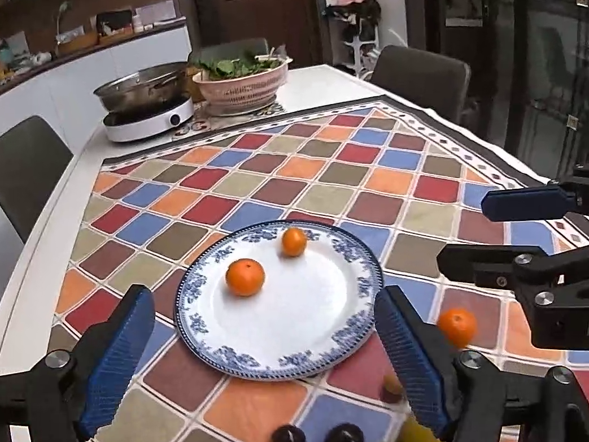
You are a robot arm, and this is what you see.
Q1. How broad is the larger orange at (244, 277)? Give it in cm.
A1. 4.0 cm.

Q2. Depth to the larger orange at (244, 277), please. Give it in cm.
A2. 34.4 cm.

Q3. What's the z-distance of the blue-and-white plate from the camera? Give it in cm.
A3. 32.3 cm.

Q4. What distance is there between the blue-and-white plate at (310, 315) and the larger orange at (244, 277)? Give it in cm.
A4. 7.6 cm.

